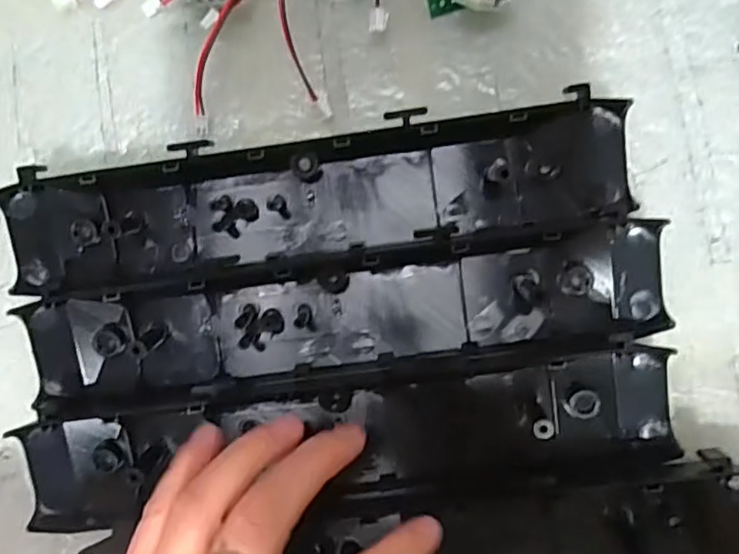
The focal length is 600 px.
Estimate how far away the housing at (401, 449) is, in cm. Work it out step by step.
Opposite edges: (32, 483), (669, 403)
Physical span ≈ 27.3 cm
Span in pixels = sqrt((669 - 32)^2 + (483 - 403)^2) = 642 px
Distance = focal length * physical span / span in pixels = 600 * 27.3 / 642 = 25.5 cm
